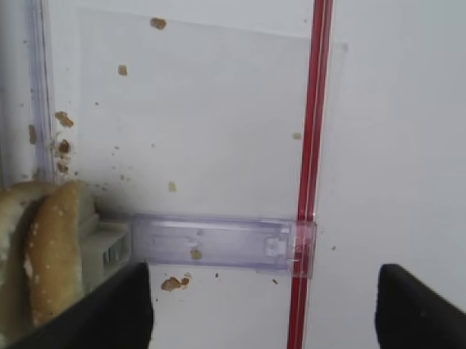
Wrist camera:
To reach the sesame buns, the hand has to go left.
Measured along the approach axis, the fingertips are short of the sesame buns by 60 millimeters.
